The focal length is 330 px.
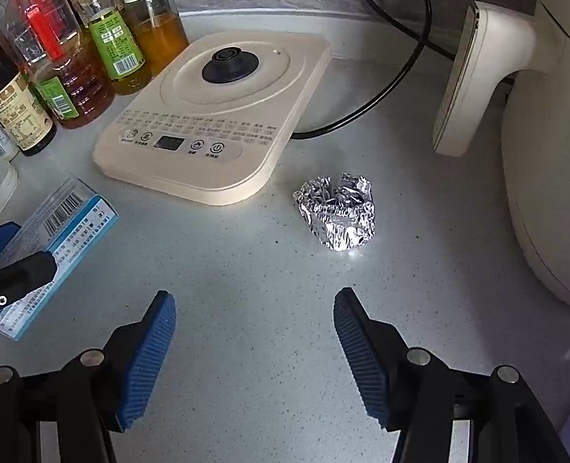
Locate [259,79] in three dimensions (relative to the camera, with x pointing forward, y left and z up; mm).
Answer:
(270, 21, 135)

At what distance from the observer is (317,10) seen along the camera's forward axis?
295mm

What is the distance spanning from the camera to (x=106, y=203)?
0.167 meters

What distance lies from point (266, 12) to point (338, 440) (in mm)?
397

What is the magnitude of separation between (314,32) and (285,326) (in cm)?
29.7

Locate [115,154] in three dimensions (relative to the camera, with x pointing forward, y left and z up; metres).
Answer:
(0.244, 0.142, 0.064)

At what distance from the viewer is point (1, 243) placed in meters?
0.165

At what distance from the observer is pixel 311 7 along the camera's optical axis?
0.964 feet

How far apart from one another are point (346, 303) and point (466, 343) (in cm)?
11.4

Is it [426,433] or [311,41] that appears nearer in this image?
[426,433]

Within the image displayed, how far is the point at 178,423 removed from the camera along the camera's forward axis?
160 mm

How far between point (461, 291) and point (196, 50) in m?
0.350

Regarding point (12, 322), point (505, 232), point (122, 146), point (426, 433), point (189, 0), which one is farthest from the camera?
point (189, 0)

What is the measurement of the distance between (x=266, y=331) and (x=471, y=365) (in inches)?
4.93

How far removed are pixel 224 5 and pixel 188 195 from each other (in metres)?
0.265

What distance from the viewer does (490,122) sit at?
9.84 inches

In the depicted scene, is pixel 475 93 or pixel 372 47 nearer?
pixel 475 93

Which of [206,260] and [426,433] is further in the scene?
[206,260]

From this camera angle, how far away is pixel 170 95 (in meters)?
0.278

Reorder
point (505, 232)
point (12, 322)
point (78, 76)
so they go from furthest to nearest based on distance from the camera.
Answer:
point (78, 76)
point (505, 232)
point (12, 322)

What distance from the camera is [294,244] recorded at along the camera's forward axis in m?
0.214

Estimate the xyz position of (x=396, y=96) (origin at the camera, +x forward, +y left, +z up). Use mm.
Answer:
(279, -107, 125)

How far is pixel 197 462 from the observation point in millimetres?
147
